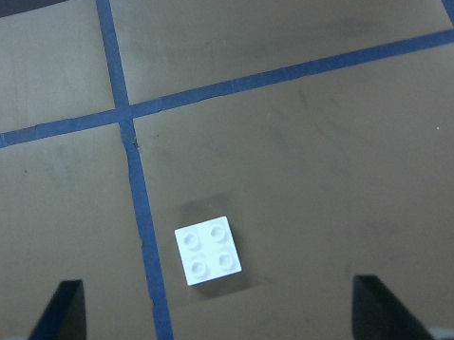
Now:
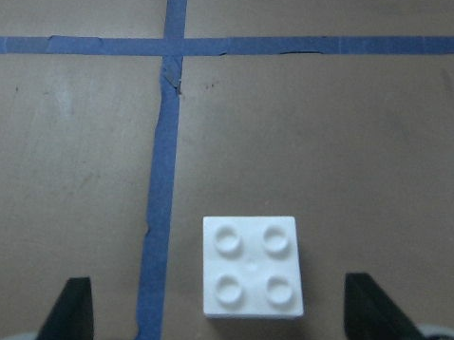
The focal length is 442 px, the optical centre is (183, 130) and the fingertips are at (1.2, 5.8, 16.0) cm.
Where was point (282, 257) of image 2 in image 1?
[224, 242]
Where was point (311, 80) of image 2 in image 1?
[219, 116]
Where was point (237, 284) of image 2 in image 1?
[203, 264]
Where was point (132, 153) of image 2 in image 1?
[118, 196]
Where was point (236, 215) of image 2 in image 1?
[192, 223]
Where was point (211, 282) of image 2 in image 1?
[188, 267]
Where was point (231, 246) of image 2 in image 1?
[194, 244]
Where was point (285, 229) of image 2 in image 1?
[222, 225]
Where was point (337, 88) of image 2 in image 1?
[237, 118]
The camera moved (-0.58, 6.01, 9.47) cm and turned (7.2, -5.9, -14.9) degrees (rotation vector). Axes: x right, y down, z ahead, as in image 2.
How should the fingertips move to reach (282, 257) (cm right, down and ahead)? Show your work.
In image 1: (224, 242)
Lens distortion: small
With the camera's turn undone = (224, 242) rotated by (-7.2, 5.9, 14.9) degrees = (233, 318)
Disparity in y = 318 - 257 = 61 px
Pixels from centre = 318 - 130 = 188 px
Depth = (focal length · move down - pixels from centre · move ahead) / disparity = (442 · 6.01 - 188 · 9.47) / 61 = (2656.42 - 1780.36) / 61 = 876.06 / 61 = 14.4 cm
Right of the camera = (x - centre x) · depth / focal length = (282 - 183) · 14.4 / 442 = 3.2 cm
Down from the camera = (y - centre y) · depth / focal length = (257 - 130) · 14.4 / 442 = 4.1 cm
Offset = (right, down, depth) - fingertips = (3.2, 4.1, 14.4) - (1.2, 5.8, 16.0) = (2.0, -1.7, -1.6) cm
If I closed now, would that point be between the fingertips? maybe
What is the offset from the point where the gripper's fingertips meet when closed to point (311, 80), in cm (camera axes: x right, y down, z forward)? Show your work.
In image 1: (219, 116)
Lens distortion: small
With the camera's turn undone = (219, 116) rotated by (-7.2, 5.9, 14.9) degrees = (260, 187)
Disparity in y = 187 - 80 = 107 px
Pixels from centre = 187 - 130 = 57 px
Depth = (focal length · move down - pixels from centre · move ahead) / disparity = (442 · 6.01 - 57 · 9.47) / 107 = (2656.42 - 539.79) / 107 = 2116.63 / 107 = 19.8 cm
Right of the camera = (x - centre x) · depth / focal length = (311 - 183) · 19.8 / 442 = 5.7 cm
Down from the camera = (y - centre y) · depth / focal length = (80 - 130) · 19.8 / 442 = -2.2 cm
Offset = (right, down, depth) - fingertips = (5.7, -2.2, 19.8) - (1.2, 5.8, 16.0) = (4.5, -8.0, 3.8) cm
If I closed now, would that point be between the fingertips? no
